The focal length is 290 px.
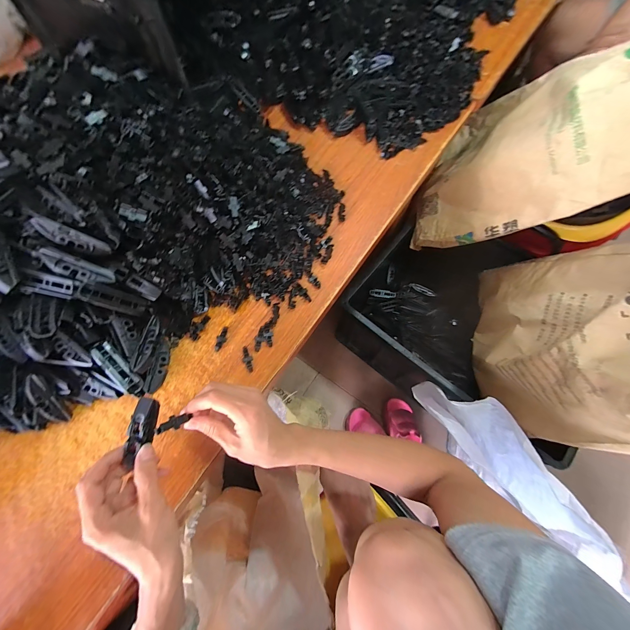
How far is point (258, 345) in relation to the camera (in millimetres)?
394

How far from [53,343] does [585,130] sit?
2.754 feet

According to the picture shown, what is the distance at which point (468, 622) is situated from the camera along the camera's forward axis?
6.17 inches

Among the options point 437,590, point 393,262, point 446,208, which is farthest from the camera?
point 393,262

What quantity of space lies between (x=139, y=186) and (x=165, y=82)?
0.22 meters

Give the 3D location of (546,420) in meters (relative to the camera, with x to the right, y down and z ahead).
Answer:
(0.476, 0.217, 0.589)

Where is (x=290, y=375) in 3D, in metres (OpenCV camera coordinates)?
(-0.080, 0.199, 0.942)

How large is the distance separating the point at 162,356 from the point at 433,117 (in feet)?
2.01

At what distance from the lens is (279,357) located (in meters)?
0.39

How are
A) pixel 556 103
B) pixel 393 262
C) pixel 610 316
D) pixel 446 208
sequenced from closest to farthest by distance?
pixel 610 316
pixel 556 103
pixel 446 208
pixel 393 262

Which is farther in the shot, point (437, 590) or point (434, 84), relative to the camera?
point (434, 84)

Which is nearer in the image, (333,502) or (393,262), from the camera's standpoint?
(333,502)

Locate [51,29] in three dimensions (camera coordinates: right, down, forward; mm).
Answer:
(-453, -490, 491)

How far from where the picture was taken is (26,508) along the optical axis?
33.0 centimetres

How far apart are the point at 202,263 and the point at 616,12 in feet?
4.56

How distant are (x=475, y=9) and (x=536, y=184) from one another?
0.47 meters

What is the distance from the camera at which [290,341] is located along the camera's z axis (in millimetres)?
398

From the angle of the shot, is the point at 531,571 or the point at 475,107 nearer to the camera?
the point at 531,571

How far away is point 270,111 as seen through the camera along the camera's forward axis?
553 mm

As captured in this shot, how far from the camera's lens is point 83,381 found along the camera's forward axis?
352mm

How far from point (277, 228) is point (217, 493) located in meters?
0.63

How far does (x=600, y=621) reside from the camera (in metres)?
0.15

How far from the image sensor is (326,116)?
1.757 ft
